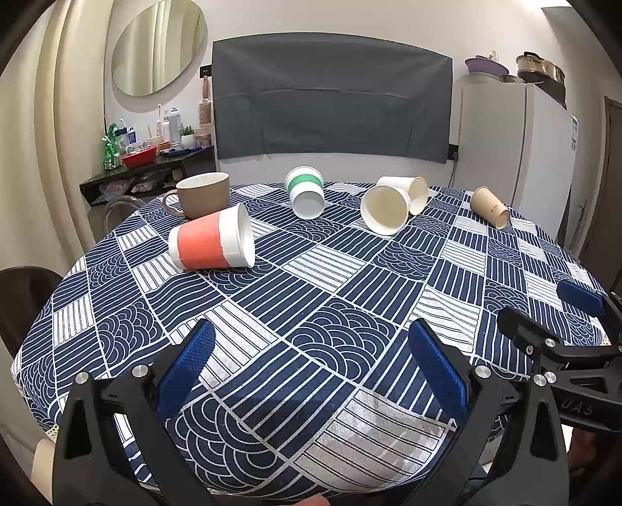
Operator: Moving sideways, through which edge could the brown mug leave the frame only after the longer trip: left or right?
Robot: right
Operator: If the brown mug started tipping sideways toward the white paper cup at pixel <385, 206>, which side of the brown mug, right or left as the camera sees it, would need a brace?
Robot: right
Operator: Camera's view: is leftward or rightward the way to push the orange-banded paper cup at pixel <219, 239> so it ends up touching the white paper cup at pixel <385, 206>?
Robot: rightward
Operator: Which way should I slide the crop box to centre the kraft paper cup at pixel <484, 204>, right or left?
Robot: right
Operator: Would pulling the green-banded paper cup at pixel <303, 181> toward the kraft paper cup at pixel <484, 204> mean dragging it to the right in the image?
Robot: yes
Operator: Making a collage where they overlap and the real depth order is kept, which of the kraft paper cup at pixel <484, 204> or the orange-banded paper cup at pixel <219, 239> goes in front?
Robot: the orange-banded paper cup
